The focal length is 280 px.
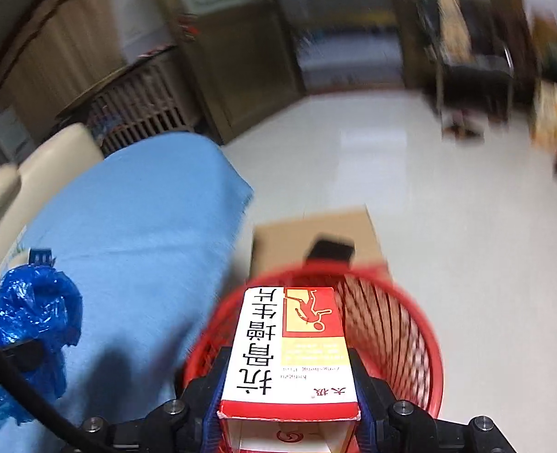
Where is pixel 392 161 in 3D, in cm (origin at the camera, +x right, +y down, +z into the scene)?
(57.8, -35.6, 135.3)

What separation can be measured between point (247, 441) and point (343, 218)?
0.430 metres

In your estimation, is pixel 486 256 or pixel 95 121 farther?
pixel 95 121

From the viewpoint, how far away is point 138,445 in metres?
0.052

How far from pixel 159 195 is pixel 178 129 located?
1.937 meters

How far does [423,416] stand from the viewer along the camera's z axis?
0.194 feet

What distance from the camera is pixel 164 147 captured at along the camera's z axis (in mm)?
563

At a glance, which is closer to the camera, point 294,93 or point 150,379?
point 150,379

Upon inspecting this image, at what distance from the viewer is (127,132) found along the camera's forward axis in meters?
2.142

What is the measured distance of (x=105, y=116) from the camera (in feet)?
6.653

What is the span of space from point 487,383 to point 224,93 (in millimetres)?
2111

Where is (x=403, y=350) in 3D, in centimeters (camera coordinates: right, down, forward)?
(12.1, 11.4, 23.1)

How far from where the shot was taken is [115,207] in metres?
0.434

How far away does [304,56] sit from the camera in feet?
7.676

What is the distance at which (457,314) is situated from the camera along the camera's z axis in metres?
0.689

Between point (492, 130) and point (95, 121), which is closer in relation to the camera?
point (492, 130)

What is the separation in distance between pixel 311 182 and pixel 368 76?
173.7cm

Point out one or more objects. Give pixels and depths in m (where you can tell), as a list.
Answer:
- red-and-white carton (290, 345): 0.096 m
- red mesh basket (413, 322)
